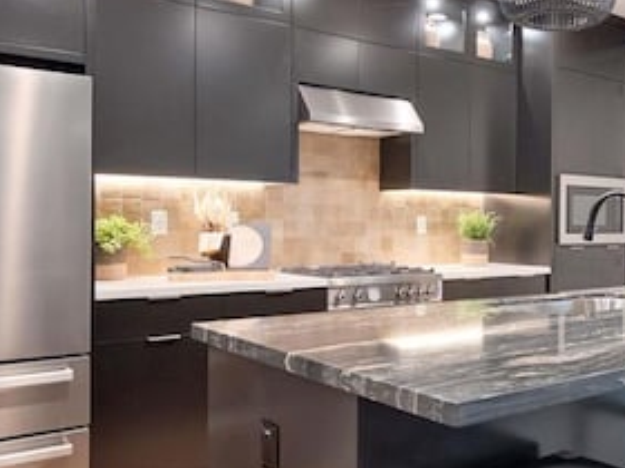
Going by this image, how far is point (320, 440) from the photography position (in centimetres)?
160

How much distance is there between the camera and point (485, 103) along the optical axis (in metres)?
4.82

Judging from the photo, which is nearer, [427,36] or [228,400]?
[228,400]

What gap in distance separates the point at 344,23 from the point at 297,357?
3033mm

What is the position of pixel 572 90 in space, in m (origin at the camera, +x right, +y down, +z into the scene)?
(1.74, -0.97, 4.83)

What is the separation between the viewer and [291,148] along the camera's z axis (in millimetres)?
3982

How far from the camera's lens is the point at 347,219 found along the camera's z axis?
4643mm

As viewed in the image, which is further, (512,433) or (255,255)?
(255,255)

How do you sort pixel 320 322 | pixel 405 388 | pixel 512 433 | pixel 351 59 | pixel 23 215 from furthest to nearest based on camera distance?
1. pixel 351 59
2. pixel 23 215
3. pixel 320 322
4. pixel 512 433
5. pixel 405 388

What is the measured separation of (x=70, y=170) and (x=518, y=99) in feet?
10.1

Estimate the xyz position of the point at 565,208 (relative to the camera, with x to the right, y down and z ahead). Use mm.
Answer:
(1674, -171, 4777)

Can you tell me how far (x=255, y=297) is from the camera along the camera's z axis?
3.57 metres

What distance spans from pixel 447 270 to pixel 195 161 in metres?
1.64

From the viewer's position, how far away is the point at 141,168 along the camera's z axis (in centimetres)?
358

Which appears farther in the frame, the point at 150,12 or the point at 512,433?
the point at 150,12

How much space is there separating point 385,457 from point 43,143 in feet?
6.61

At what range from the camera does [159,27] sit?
11.9ft

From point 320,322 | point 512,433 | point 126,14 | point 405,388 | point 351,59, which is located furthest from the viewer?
point 351,59

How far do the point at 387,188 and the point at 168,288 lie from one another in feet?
6.03

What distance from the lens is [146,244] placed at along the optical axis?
374 centimetres

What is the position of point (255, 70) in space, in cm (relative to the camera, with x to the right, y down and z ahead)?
(-26, -82, 388)

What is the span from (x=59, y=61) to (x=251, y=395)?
6.01 ft

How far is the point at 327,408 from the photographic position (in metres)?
1.58
